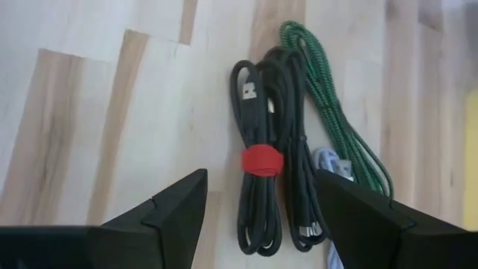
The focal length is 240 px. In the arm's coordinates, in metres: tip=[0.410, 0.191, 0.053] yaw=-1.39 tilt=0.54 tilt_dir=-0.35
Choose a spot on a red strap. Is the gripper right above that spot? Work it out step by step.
Red strap: pixel (261, 160)
Where the gripper would land: (228, 170)
Gap right in the image: about 0.015 m
Gap up in the image: about 0.007 m
Image right, in the arm's axes = (cos(yaw), sin(yaw)) = (cos(-1.39), sin(-1.39)) = (0.180, -0.984)
Image up, in the arm's axes = (-sin(yaw), cos(yaw)) = (0.984, 0.180)
Move = gap right * image right + gap up * image up = 0.015 * (0.180, -0.984) + 0.007 * (0.984, 0.180) = (0.010, -0.013) m
Target = tip + move = (0.410, 0.191) + (0.010, -0.013) = (0.420, 0.178) m
Distance to move = sqrt(0.010^2 + (-0.013)^2) = 0.016 m
Lined up (within 0.02 m)? 0.016 < 0.02, so yes
